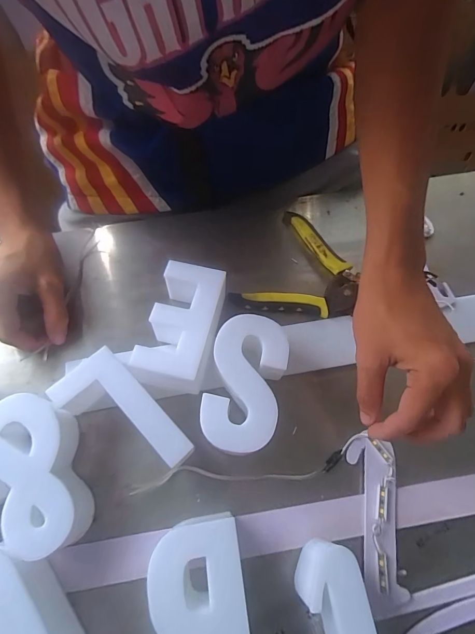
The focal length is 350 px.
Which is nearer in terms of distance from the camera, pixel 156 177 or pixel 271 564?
pixel 271 564

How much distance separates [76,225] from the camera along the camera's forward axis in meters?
0.39

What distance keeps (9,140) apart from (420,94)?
0.36m

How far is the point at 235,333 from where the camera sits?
0.29m

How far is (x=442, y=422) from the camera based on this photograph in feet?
0.79

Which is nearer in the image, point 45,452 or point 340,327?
point 45,452

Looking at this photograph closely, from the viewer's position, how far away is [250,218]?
1.544 feet

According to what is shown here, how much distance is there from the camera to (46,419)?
25.6cm

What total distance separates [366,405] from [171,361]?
159 mm

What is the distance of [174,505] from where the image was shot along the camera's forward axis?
0.901 ft

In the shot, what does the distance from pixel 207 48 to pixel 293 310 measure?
0.23 m

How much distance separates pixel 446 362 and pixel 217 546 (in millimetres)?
190

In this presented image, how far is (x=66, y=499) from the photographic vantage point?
23.8 centimetres

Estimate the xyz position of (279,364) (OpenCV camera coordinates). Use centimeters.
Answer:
(3.5, 4.0, 28.7)

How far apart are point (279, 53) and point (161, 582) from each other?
0.41 meters

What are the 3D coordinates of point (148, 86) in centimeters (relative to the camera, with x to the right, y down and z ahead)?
(-8.0, -20.7, 31.1)

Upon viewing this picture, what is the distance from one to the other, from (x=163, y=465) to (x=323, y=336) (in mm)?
188

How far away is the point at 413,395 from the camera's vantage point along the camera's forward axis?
231 mm

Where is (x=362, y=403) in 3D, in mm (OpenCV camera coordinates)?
(97, 67, 267)

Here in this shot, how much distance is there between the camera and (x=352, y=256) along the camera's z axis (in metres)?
0.42

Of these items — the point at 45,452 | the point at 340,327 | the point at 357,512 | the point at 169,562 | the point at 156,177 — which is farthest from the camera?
the point at 156,177

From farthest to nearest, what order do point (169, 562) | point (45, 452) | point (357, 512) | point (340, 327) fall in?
point (340, 327) → point (357, 512) → point (45, 452) → point (169, 562)

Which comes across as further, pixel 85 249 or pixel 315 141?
pixel 315 141
